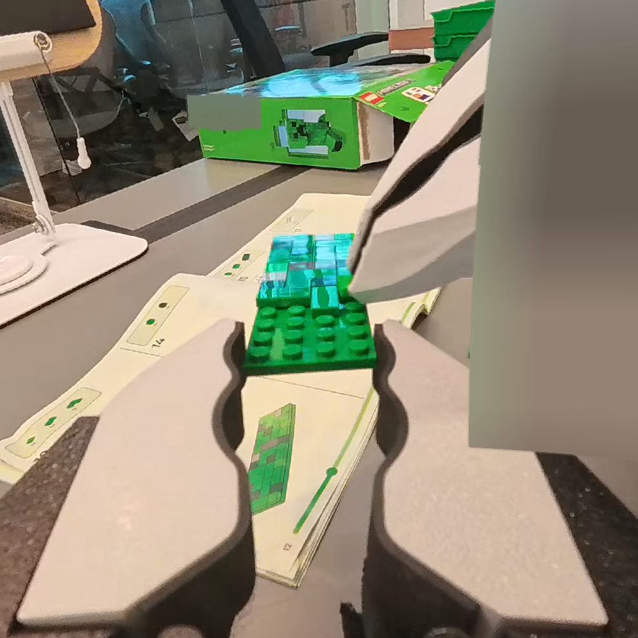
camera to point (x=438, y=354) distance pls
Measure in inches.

Estimated at 4.4 in.

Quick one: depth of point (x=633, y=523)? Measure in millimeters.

The camera is 73 mm from point (x=633, y=523).

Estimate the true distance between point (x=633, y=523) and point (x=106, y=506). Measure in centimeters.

That's roughly 7.6 cm.

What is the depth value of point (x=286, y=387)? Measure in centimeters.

I'd say 27.1 cm.

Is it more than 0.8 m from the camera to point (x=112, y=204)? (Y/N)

N

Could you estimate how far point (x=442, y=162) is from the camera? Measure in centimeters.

Roughly 13.8 cm.

